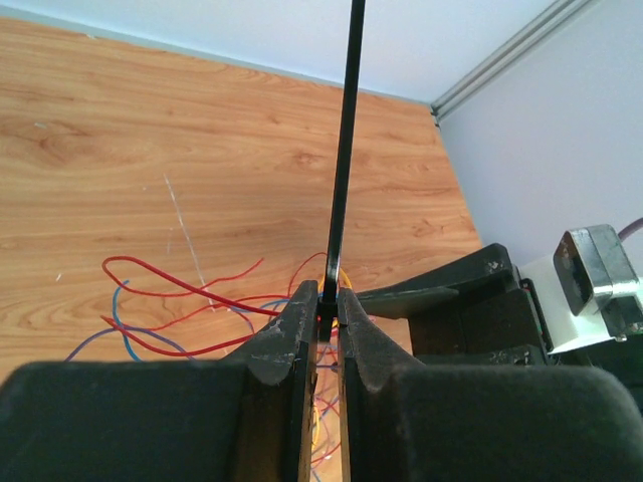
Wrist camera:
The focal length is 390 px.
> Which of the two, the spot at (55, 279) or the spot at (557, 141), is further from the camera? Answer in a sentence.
Between the spot at (55, 279) and the spot at (557, 141), the object deeper in the scene is the spot at (557, 141).
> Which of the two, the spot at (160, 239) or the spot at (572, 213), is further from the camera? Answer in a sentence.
Between the spot at (160, 239) and the spot at (572, 213), the object deeper in the scene is the spot at (572, 213).
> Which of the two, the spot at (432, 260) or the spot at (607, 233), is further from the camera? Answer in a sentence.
Between the spot at (432, 260) and the spot at (607, 233), the object deeper in the scene is the spot at (432, 260).
